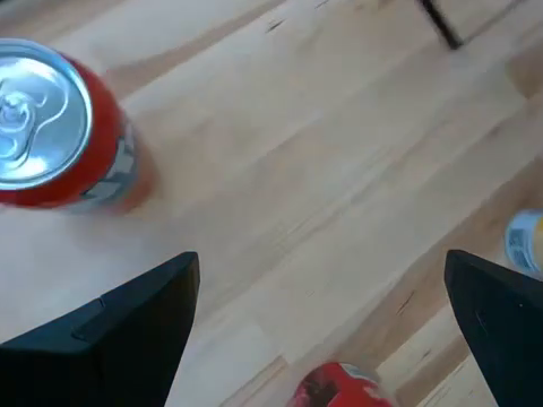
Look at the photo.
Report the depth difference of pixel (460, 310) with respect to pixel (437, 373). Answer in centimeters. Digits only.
-19
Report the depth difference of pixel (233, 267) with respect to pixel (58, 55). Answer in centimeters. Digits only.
12
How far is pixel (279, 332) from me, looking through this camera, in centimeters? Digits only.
26
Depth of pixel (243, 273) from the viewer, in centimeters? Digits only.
26
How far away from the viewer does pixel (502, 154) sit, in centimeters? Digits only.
30
